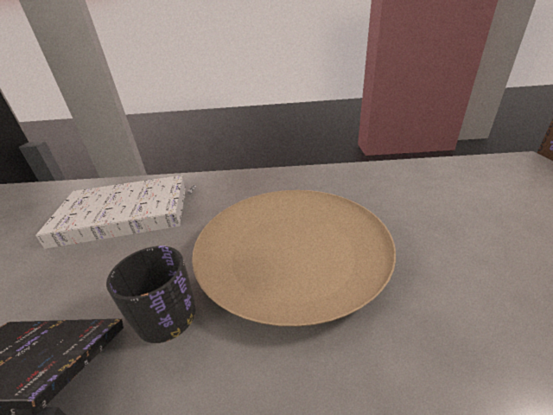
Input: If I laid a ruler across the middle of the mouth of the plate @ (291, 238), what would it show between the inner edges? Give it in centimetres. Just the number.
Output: 23
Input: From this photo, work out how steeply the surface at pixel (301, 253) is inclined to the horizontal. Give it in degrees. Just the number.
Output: 0
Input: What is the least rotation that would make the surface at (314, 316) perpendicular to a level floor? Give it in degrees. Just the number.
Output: 62
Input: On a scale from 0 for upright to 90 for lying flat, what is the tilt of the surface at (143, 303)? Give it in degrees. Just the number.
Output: 0
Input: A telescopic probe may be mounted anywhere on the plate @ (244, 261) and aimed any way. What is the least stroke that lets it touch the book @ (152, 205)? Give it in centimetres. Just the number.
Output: 6
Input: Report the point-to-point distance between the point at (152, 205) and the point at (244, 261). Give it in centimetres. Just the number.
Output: 19
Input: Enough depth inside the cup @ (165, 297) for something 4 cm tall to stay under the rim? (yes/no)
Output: yes
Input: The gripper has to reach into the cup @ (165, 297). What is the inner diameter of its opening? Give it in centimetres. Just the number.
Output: 6
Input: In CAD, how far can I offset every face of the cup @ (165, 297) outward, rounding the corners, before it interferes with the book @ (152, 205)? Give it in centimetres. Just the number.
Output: 13
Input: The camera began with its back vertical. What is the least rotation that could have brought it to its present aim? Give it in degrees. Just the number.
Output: 33
